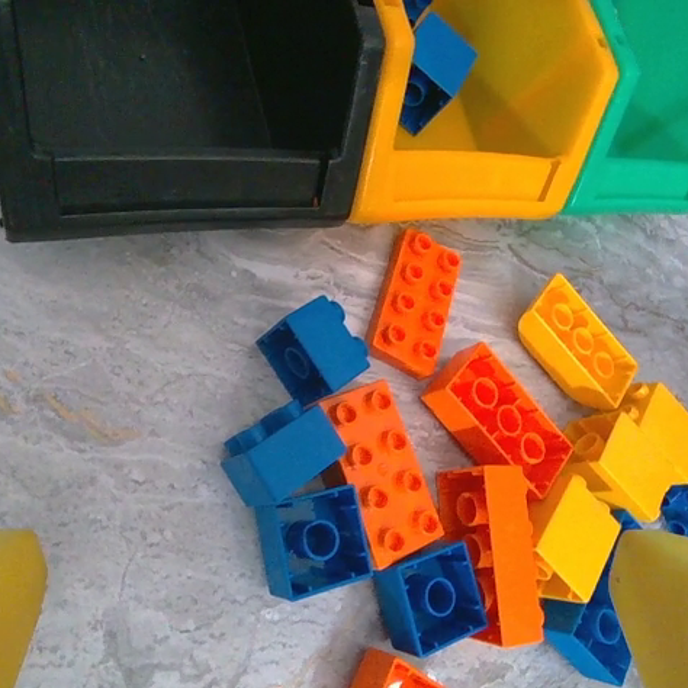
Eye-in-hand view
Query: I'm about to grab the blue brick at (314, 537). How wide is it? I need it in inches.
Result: 1.4
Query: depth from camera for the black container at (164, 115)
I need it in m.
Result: 0.233
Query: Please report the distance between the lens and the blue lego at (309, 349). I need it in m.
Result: 0.199
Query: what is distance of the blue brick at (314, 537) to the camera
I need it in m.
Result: 0.196
